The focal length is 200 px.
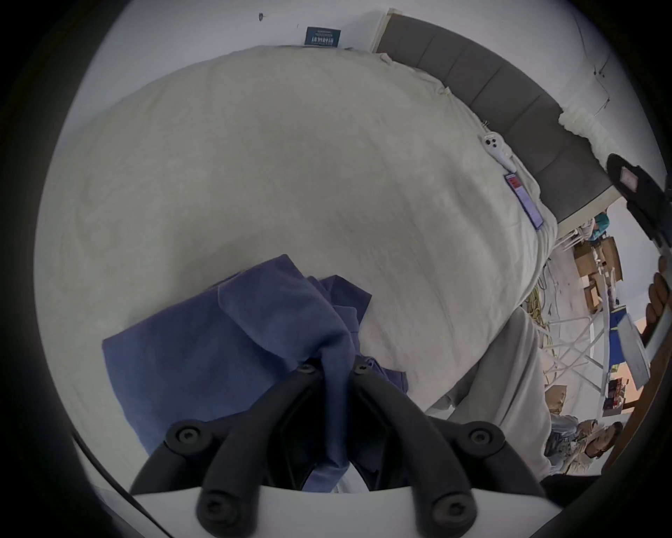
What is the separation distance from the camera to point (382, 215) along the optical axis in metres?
0.216

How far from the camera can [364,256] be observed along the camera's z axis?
19.5 centimetres

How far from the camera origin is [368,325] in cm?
17.7

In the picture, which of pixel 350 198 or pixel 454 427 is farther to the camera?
pixel 350 198

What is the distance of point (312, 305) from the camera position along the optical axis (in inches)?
4.99

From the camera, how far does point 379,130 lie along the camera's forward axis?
272 millimetres

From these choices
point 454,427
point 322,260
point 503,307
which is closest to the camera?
point 454,427

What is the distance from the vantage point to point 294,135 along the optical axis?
227mm

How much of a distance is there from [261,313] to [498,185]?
52.6cm

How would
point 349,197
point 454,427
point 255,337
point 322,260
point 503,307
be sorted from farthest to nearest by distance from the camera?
point 503,307, point 349,197, point 322,260, point 255,337, point 454,427

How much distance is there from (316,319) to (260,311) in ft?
0.128

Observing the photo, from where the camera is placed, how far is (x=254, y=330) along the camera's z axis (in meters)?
0.123

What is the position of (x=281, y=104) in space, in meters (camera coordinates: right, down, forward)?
(-0.091, -0.274, 0.248)

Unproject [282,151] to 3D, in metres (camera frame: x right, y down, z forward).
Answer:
(-0.068, -0.148, 0.214)

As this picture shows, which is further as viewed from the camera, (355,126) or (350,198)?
(355,126)

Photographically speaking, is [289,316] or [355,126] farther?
[355,126]

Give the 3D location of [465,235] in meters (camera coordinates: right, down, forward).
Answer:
(0.185, -0.049, 0.244)

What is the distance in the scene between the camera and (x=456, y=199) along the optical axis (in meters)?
0.264

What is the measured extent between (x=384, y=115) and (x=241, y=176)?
29.3 centimetres

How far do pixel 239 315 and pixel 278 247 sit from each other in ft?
0.243

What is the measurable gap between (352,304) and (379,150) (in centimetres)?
22.5

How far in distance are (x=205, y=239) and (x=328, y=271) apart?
12.3 centimetres

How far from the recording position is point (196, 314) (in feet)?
0.430
